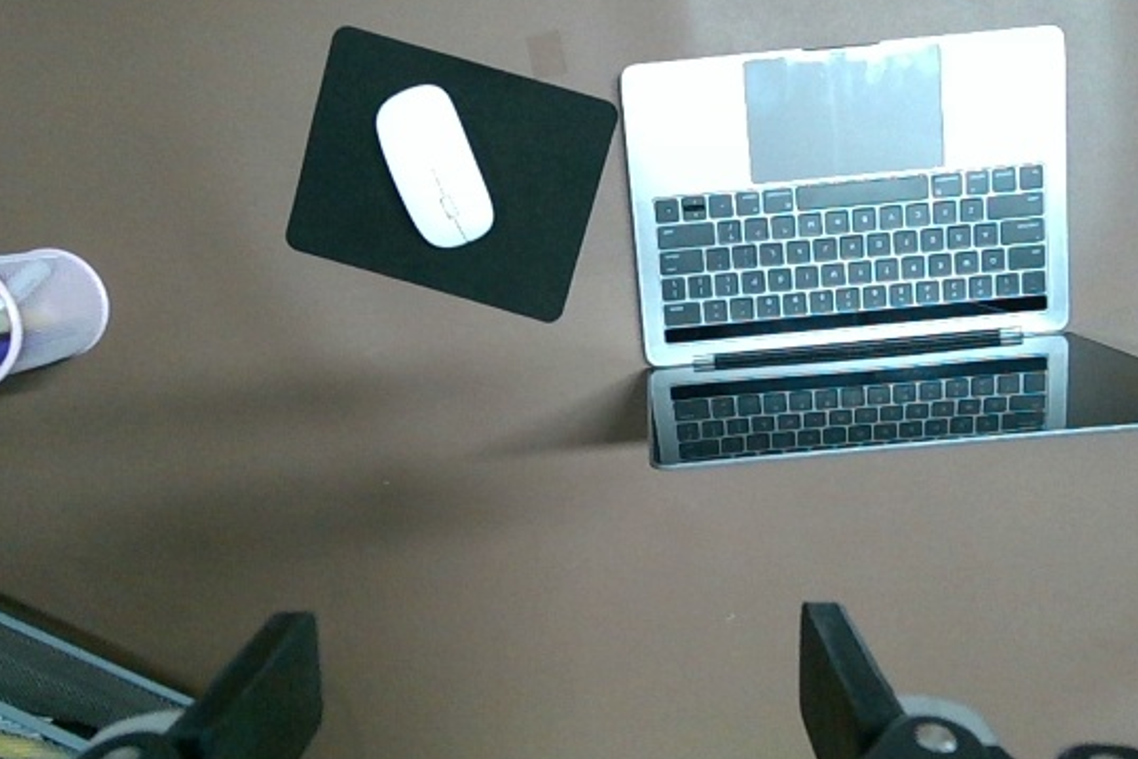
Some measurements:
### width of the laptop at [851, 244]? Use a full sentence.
Width-wise, the laptop at [851, 244] comes in at 29.9 centimeters.

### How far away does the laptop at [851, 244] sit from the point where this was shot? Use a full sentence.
The laptop at [851, 244] sits 57.4 centimeters from the camera.

